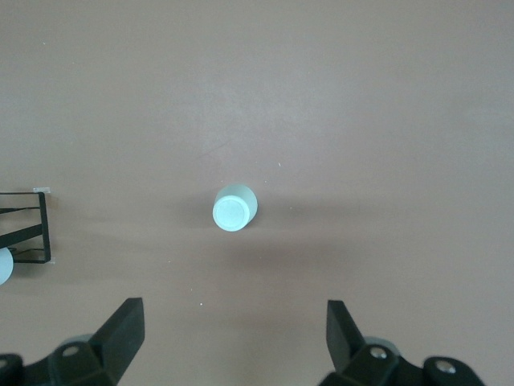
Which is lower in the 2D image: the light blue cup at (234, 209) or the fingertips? The fingertips are lower in the 2D image.
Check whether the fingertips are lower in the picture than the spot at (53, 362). No.
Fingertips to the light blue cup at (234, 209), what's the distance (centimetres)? 31.0 cm away.
